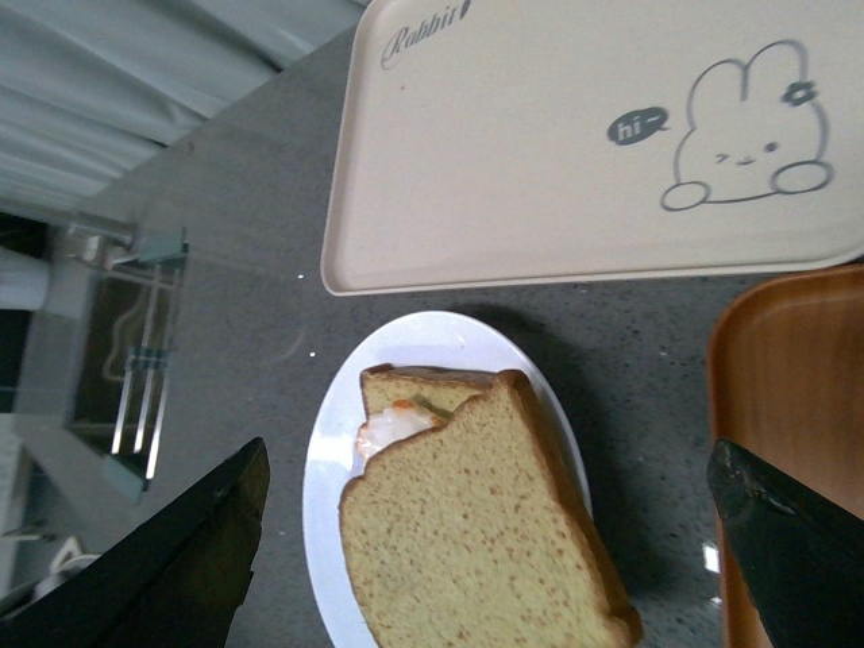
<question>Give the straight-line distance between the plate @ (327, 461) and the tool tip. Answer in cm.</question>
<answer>30.6cm.</answer>
